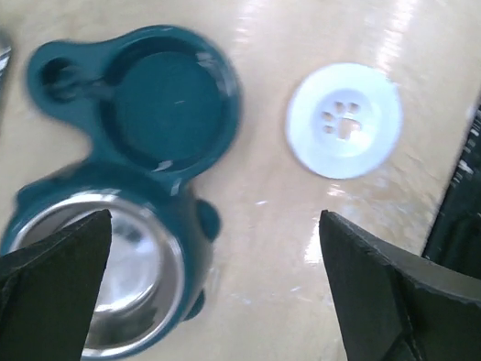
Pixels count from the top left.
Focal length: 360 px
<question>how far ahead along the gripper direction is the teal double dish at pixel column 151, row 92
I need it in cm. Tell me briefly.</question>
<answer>Looks like 15.0 cm.</answer>
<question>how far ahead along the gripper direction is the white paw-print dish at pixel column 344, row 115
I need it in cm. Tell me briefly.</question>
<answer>Looks like 13.8 cm.</answer>
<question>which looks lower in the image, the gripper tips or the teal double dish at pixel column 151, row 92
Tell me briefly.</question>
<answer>In the image, the gripper tips appear lower than the teal double dish at pixel column 151, row 92.</answer>
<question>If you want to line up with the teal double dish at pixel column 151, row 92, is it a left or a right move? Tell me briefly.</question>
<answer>From what I can see, left.</answer>
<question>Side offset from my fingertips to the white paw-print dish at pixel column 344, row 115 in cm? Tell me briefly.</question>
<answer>It's 9.9 cm right.</answer>
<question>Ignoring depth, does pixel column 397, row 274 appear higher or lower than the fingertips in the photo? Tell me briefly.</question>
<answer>Pixel column 397, row 274 is lower in the photo.</answer>
